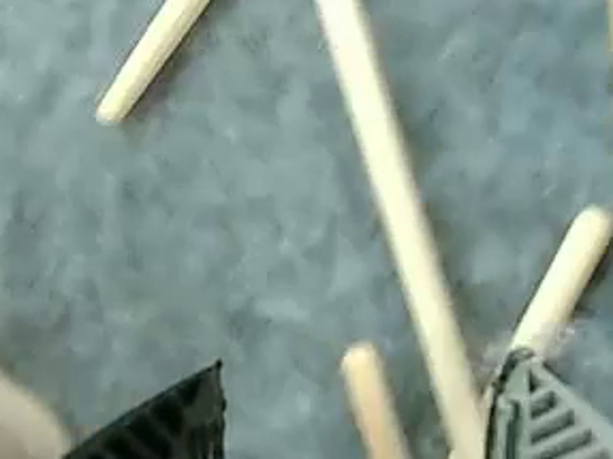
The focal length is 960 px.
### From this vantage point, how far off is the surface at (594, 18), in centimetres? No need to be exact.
14 centimeters

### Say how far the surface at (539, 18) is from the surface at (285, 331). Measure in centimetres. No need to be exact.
6 centimeters

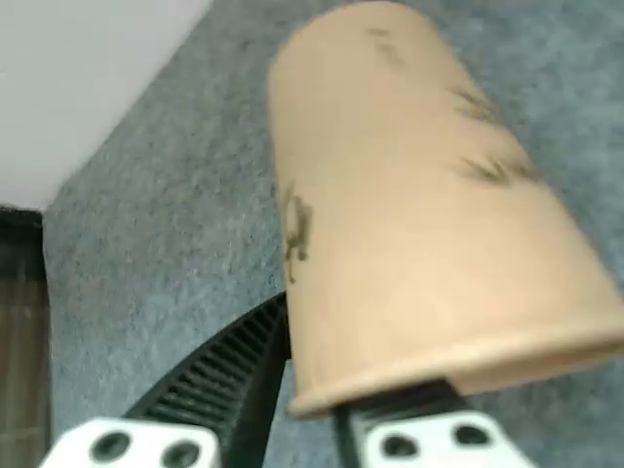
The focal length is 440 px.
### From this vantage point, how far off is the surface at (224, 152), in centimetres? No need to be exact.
21 centimeters

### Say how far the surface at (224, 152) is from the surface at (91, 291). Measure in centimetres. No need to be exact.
15 centimeters

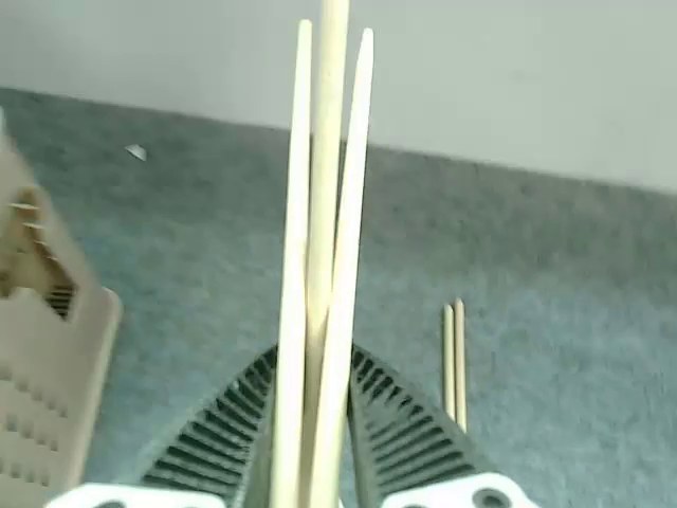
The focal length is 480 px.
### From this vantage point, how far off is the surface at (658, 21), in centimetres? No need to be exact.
31 centimeters

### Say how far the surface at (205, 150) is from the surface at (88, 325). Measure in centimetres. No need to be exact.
17 centimeters

